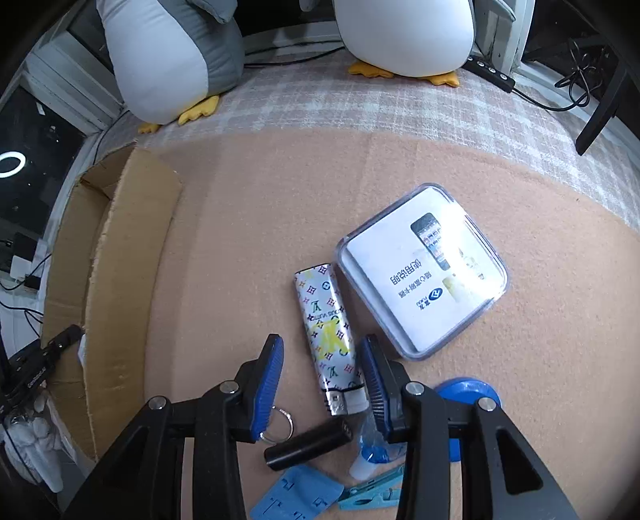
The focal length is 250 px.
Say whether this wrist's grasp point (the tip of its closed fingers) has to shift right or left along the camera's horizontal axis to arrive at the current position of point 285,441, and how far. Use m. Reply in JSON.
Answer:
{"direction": "left", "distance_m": 0.021}

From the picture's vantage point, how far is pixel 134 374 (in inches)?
5.69

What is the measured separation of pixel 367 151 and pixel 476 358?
0.150 m

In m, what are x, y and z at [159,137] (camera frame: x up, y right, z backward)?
(0.183, -0.211, -0.231)

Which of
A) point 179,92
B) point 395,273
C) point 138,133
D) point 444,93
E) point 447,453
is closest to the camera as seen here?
point 447,453

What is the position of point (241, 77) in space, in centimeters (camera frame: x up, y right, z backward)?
(24.8, -9.8, -21.8)

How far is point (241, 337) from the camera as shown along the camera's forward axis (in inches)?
5.81

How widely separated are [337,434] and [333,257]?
10.0 cm

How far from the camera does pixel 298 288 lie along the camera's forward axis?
0.444ft

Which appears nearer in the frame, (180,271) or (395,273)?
(395,273)

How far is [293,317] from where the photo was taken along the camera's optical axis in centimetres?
14.3

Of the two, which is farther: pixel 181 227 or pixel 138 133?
pixel 138 133

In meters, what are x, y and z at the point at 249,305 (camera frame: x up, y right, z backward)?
(-0.018, -0.045, -0.151)

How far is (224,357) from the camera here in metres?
0.148

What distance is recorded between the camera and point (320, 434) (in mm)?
113

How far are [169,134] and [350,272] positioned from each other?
28.7cm

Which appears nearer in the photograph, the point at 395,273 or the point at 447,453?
the point at 447,453

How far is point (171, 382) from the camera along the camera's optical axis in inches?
6.04

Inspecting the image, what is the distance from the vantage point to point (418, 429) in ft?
0.185

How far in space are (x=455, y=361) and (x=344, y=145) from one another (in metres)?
0.159

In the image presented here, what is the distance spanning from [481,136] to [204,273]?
0.776 ft

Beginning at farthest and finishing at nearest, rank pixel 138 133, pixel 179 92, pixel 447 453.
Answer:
pixel 138 133 → pixel 179 92 → pixel 447 453

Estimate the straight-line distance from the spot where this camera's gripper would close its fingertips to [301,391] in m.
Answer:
0.033

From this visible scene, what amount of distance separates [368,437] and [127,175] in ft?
0.729

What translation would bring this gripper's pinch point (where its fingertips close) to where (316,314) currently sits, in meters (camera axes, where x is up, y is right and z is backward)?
(0.017, -0.004, 0.000)

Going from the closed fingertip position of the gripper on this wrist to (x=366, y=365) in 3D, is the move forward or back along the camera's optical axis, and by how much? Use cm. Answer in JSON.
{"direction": "back", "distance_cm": 2.6}

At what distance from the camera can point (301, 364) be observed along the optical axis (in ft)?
0.448
